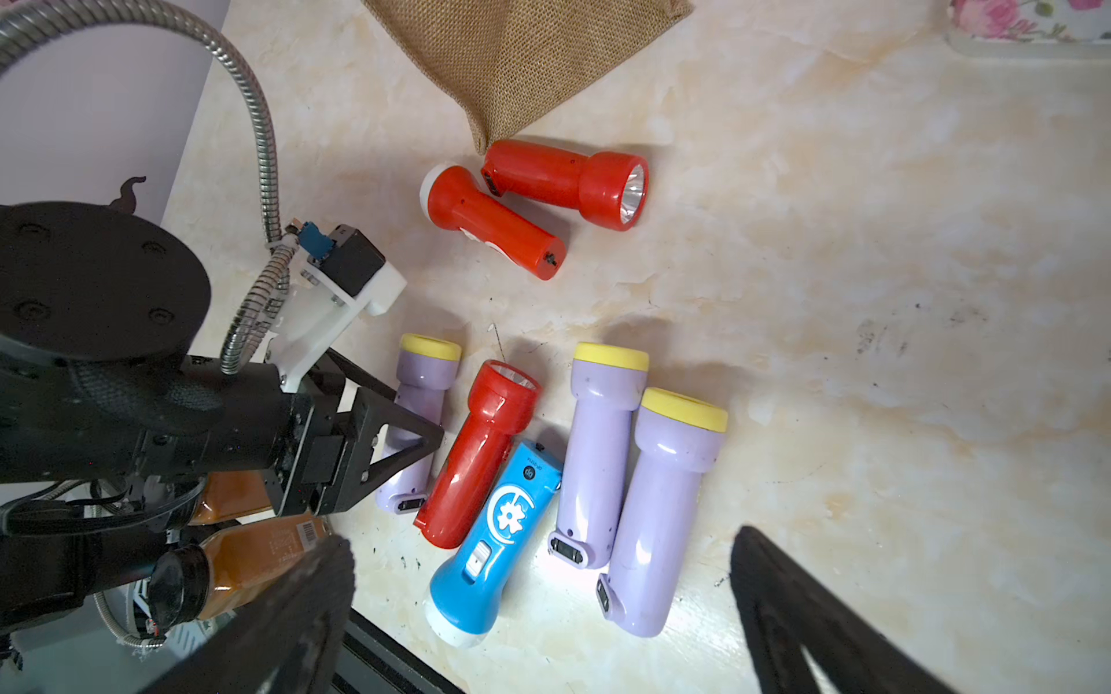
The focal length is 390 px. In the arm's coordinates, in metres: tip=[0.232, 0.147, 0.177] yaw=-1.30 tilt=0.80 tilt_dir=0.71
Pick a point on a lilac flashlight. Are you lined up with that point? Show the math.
Lilac flashlight: pixel (607, 369)
Going straight down, the gripper lands at: (640, 489)
Error right in the picture ≈ -0.014 m
Error up in the picture ≈ 0.063 m
Picture right, in the arm's axes = (cos(yaw), sin(yaw)) = (cos(-1.30), sin(-1.30)) = (0.267, -0.964)
Picture up, in the arm's axes = (-sin(yaw), cos(yaw)) = (0.964, 0.267)
Move = error right · picture right + error up · picture up = -0.014 · (0.267, -0.964) + 0.063 · (0.964, 0.267) = (0.057, 0.030) m
New position = tip + move = (0.232, 0.147) + (0.057, 0.030) = (0.289, 0.177) m
Distance to move = √(0.057² + 0.030²) = 0.064 m
Lined up (within 0.02 m)? 0.064 ≥ 0.02, so no
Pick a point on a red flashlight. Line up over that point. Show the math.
Red flashlight: pixel (503, 396)
Going straight down, the gripper lands at: (640, 489)
Error right in the picture ≈ -0.081 m
Error up in the picture ≈ 0.051 m
Picture right, in the arm's axes = (cos(yaw), sin(yaw)) = (cos(-1.30), sin(-1.30)) = (0.267, -0.964)
Picture up, in the arm's axes = (-sin(yaw), cos(yaw)) = (0.964, 0.267)
Move = error right · picture right + error up · picture up = -0.081 · (0.267, -0.964) + 0.051 · (0.964, 0.267) = (0.028, 0.092) m
New position = tip + move = (0.232, 0.147) + (0.028, 0.092) = (0.260, 0.239) m
Distance to move = √(0.028² + 0.092²) = 0.096 m
Lined up already (within 0.02 m)? 0.096 ≥ 0.02, so no
